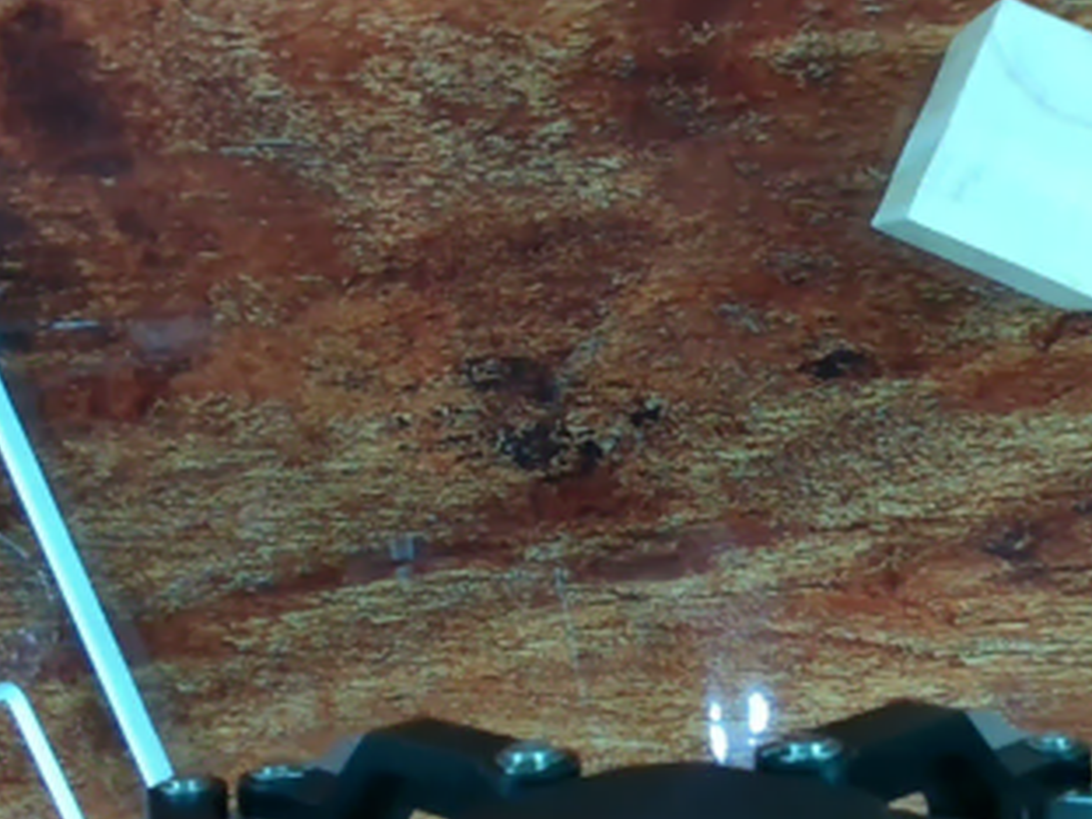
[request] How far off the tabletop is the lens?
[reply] about 445 mm
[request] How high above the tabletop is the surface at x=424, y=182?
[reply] about 0 mm
